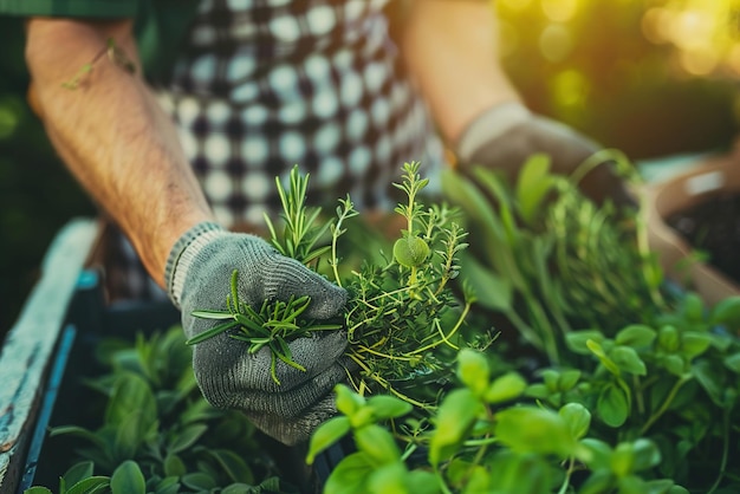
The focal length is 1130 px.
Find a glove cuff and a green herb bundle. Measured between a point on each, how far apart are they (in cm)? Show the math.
Glove cuff: at (187, 255), depth ≈ 75.1 cm
Green herb bundle: at (377, 288), depth ≈ 68.1 cm
Difference across the image ≈ 12.7 cm
Depth difference = 75.1 - 68.1 = 7.0 cm
Straight-line distance = √(difference across the image² + depth difference²) = √(12.7² + 7.0²) = 14.5 cm
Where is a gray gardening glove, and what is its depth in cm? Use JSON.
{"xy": [232, 357], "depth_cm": 67.1}
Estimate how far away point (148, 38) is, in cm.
101.9
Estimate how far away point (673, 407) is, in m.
0.781
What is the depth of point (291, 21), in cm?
108.8
